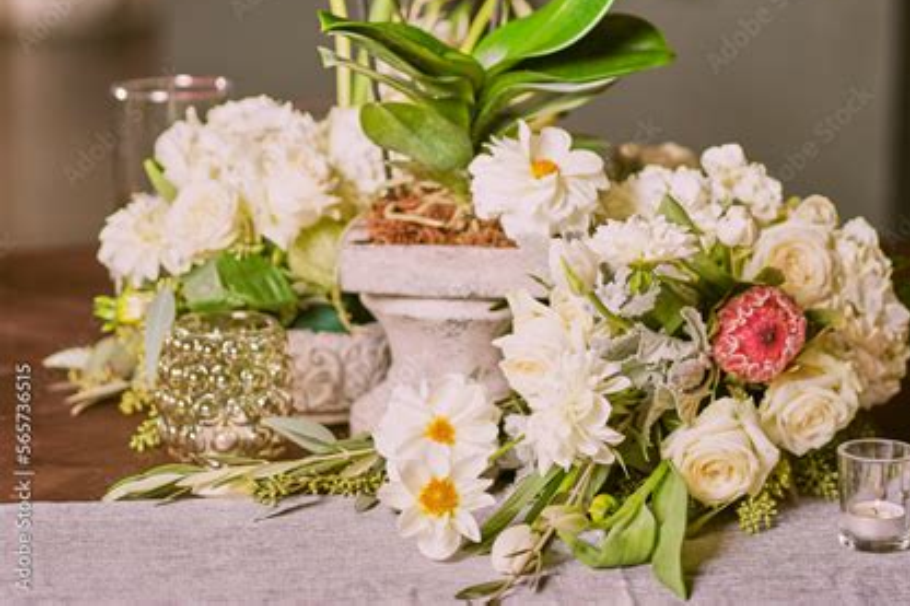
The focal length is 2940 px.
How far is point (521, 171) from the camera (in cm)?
216.2
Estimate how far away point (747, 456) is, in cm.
207.9
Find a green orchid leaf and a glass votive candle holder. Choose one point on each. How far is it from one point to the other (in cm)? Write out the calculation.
Green orchid leaf: pixel (580, 64), depth ≈ 224.2 cm
Glass votive candle holder: pixel (222, 386), depth ≈ 223.0 cm
Offset across the image ≈ 36.6 cm
Depth offset = 224.2 − 223.0 = 1.2 cm
Distance = √(offset across the image² + depth offset²) = √(36.6² + 1.2²) = 36.6 cm
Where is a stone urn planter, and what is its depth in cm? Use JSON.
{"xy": [436, 309], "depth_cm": 220.9}
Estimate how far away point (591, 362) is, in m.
2.055
